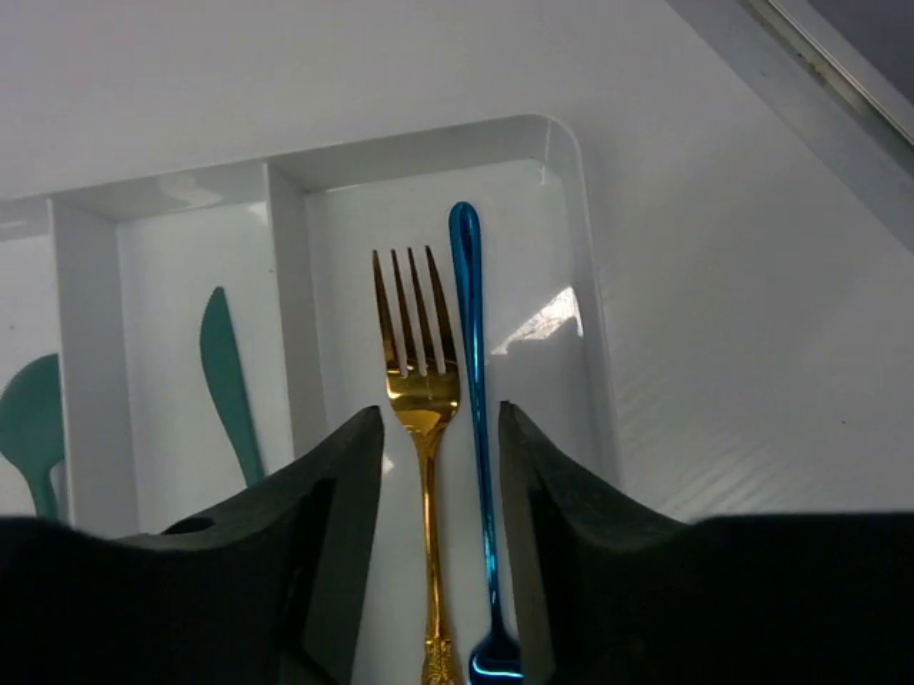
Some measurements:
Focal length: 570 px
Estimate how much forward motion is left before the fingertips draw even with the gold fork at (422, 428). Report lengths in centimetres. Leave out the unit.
3

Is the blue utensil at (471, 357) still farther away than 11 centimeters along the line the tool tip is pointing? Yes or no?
No.

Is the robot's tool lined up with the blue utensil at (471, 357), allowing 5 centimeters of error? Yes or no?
Yes.

